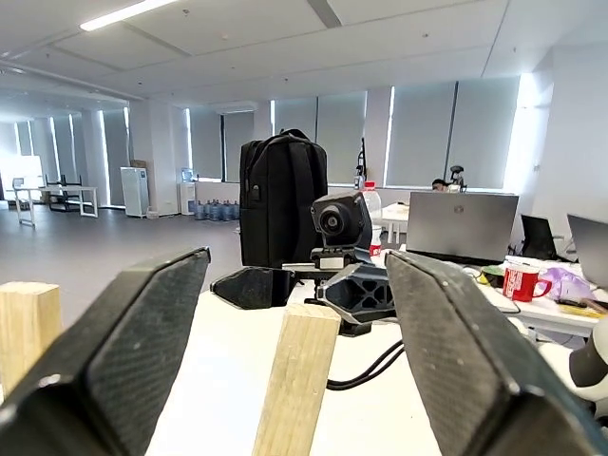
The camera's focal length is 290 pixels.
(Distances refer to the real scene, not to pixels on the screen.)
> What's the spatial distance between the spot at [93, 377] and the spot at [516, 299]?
about 99.3 cm
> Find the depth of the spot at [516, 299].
about 80.5 cm
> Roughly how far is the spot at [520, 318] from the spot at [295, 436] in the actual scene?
about 83.3 cm
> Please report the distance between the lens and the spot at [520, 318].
about 75.8 cm
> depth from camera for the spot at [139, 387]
about 6.2 cm
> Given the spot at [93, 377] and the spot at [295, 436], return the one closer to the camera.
the spot at [93, 377]
